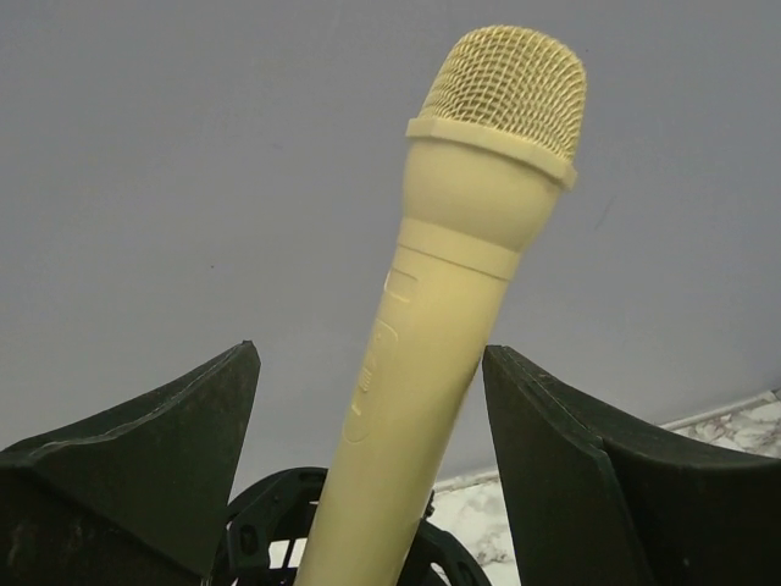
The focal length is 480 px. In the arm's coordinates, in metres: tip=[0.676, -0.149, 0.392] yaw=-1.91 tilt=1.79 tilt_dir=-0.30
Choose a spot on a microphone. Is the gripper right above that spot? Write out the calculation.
Microphone: at (494, 133)
Spot straight below the gripper: (373, 359)
Error right in the picture ≈ 0.019 m
Error up in the picture ≈ 0.006 m
Picture right, in the arm's axes = (cos(yaw), sin(yaw)) = (cos(-1.91), sin(-1.91)) = (-0.333, -0.943)
Picture up, in the arm's axes = (-sin(yaw), cos(yaw)) = (0.943, -0.333)
Move = error right × picture right + error up × picture up = 0.019 × (-0.333, -0.943) + 0.006 × (0.943, -0.333) = (-0.001, -0.020) m
Target = tip + move = (0.676, -0.149) + (-0.001, -0.020) = (0.675, -0.169) m
Length of the move = √((-0.001)² + (-0.020)²) = 0.02002 m
Lined up (within 0.02 m)? 0.02002 ≥ 0.02, so no
